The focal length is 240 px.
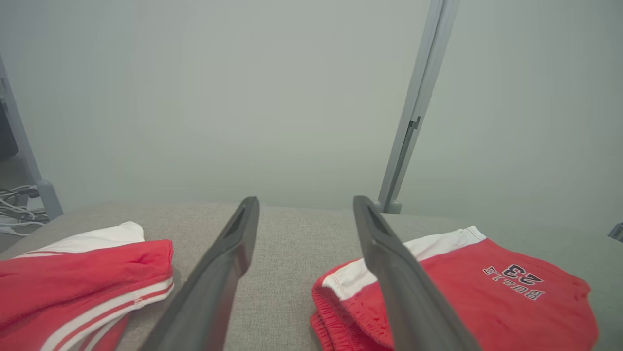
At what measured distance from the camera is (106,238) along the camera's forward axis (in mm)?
237

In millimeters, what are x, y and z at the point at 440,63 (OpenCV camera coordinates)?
(322, -305, 590)

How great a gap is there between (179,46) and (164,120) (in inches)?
6.85

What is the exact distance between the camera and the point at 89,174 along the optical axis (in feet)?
2.044

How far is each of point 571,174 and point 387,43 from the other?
2.539 ft

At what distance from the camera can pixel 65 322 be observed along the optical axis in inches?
5.88

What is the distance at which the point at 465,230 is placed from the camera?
368 millimetres

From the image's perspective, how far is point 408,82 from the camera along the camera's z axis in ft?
1.962

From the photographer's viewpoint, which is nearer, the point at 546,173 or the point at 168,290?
the point at 168,290

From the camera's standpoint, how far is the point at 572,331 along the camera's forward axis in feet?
0.651

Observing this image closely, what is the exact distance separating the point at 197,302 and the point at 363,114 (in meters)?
0.624

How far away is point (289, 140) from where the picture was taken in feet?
2.083

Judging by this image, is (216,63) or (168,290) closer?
(168,290)

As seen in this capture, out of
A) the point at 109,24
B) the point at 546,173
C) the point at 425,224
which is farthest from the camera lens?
the point at 546,173

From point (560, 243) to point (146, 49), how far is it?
91.3cm

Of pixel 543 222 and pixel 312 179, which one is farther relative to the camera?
pixel 543 222

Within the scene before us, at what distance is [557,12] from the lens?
54.5 cm

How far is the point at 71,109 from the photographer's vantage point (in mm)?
549

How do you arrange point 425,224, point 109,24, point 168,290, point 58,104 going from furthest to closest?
point 58,104 > point 109,24 > point 425,224 > point 168,290

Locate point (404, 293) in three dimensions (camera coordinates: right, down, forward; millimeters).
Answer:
(25, 29, 63)

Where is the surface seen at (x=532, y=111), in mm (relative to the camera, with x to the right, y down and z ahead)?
(627, -208, 657)

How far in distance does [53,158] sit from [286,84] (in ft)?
2.101

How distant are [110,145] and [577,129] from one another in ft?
4.344
